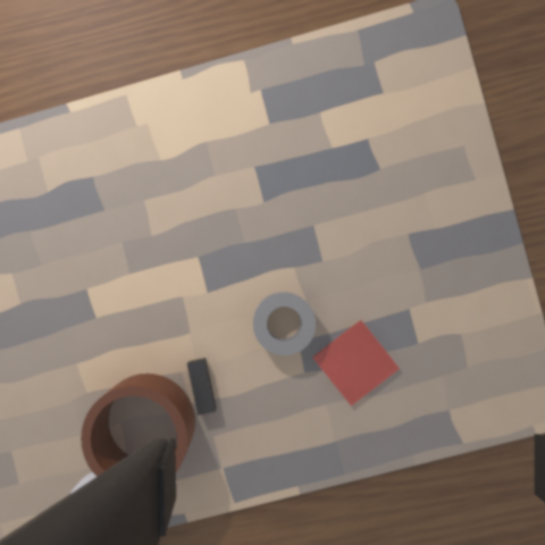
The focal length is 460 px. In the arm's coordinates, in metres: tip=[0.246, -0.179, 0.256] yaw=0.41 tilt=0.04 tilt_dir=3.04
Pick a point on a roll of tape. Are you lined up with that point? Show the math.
Roll of tape: at (290, 342)
Where the gripper would land: (288, 325)
Offset right in the picture ≈ 0.000 m
Offset up in the picture ≈ -0.013 m
Picture right, in the arm's axes = (cos(yaw), sin(yaw)) = (cos(0.41), sin(0.41)) = (0.917, 0.399)
Picture up, in the arm's axes = (-sin(yaw), cos(yaw)) = (-0.399, 0.917)
Move = offset right * picture right + offset up * picture up = 0.000 * (0.917, 0.399) + (-0.013) * (-0.399, 0.917) = (0.005, -0.012) m
Target = tip + move = (0.246, -0.179) + (0.005, -0.012) = (0.251, -0.191) m
Length of the move = sqrt(0.005^2 + (-0.012)^2) = 0.013 m
Lined up (within 0.02 m)? 0.013 < 0.02, so yes
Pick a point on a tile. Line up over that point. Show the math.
Tile: at (355, 362)
Where the gripper would land: (288, 325)
Offset right in the picture ≈ 0.062 m
Offset up in the picture ≈ -0.036 m
Picture right, in the arm's axes = (cos(yaw), sin(yaw)) = (cos(0.41), sin(0.41)) = (0.917, 0.399)
Picture up, in the arm's axes = (-sin(yaw), cos(yaw)) = (-0.399, 0.917)
Move = offset right * picture right + offset up * picture up = 0.062 * (0.917, 0.399) + (-0.036) * (-0.399, 0.917) = (0.071, -0.008) m
Target = tip + move = (0.246, -0.179) + (0.071, -0.008) = (0.317, -0.187) m
Length of the move = sqrt(0.071^2 + (-0.008)^2) = 0.071 m
Lined up before the move (within 0.02 m)? 0.071 >= 0.02, so no
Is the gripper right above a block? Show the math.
Block: at (201, 386)
Where the gripper would land: (288, 325)
Offset right in the picture ≈ -0.083 m
Offset up in the picture ≈ -0.056 m
Picture right, in the arm's axes = (cos(yaw), sin(yaw)) = (cos(0.41), sin(0.41)) = (0.917, 0.399)
Picture up, in the arm's axes = (-sin(yaw), cos(yaw)) = (-0.399, 0.917)
Move = offset right * picture right + offset up * picture up = -0.083 * (0.917, 0.399) + (-0.056) * (-0.399, 0.917) = (-0.054, -0.084) m
Target = tip + move = (0.246, -0.179) + (-0.054, -0.084) = (0.192, -0.263) m
Length of the move = sqrt((-0.054)^2 + (-0.084)^2) = 0.100 m
Lined up (within 0.02 m)? 0.100 >= 0.02, so no
